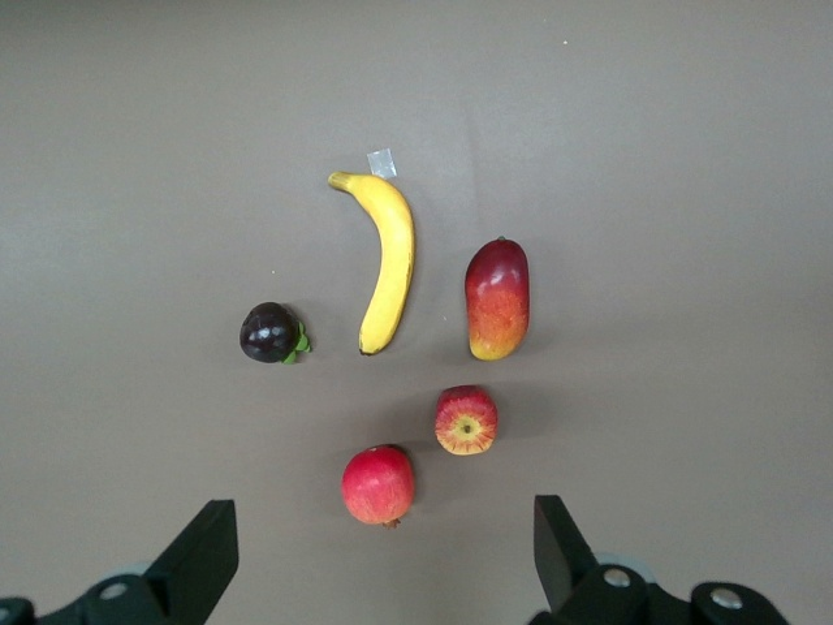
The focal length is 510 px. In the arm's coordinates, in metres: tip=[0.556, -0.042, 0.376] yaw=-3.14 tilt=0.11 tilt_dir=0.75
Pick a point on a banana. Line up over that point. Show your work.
Banana: pixel (387, 264)
Spot straight below the gripper: (441, 316)
Error right in the image ≈ -0.051 m
Error up in the image ≈ 0.058 m
Image right, in the arm's axes = (cos(yaw), sin(yaw)) = (cos(-3.14), sin(-3.14)) = (-1.000, -0.002)
Image up, in the arm's axes = (-sin(yaw), cos(yaw)) = (0.002, -1.000)
Move = error right × image right + error up × image up = -0.051 × (-1.000, -0.002) + 0.058 × (0.002, -1.000) = (0.051, -0.058) m
New position = tip + move = (0.556, -0.042) + (0.051, -0.058) = (0.607, -0.100) m
Distance to move = √(0.051² + (-0.058)²) = 0.077 m
Lined up already (within 0.02 m)? 0.077 ≥ 0.02, so no
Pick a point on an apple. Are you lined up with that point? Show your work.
Apple: pixel (467, 419)
Spot straight below the gripper: (441, 316)
Error right in the image ≈ 0.029 m
Error up in the image ≈ -0.092 m
Image right, in the arm's axes = (cos(yaw), sin(yaw)) = (cos(-3.14), sin(-3.14)) = (-1.000, -0.002)
Image up, in the arm's axes = (-sin(yaw), cos(yaw)) = (0.002, -1.000)
Move = error right × image right + error up × image up = 0.029 × (-1.000, -0.002) + (-0.092) × (0.002, -1.000) = (-0.029, 0.092) m
New position = tip + move = (0.556, -0.042) + (-0.029, 0.092) = (0.527, 0.050) m
Distance to move = √((-0.029)² + 0.092²) = 0.096 m
Lined up (within 0.02 m)? 0.096 ≥ 0.02, so no
